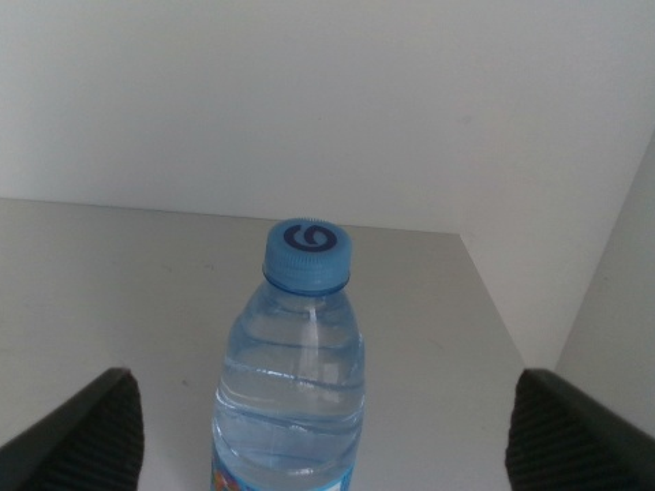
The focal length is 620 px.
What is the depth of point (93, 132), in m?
0.53
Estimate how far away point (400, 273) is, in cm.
51.1
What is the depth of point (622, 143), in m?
0.53
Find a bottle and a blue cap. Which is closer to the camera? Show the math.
Bottle: pixel (288, 404), depth: about 23.4 cm
Blue cap: pixel (306, 266), depth: about 20.8 cm
Compare the depths: 20.8 < 23.4
Closer to the camera: blue cap
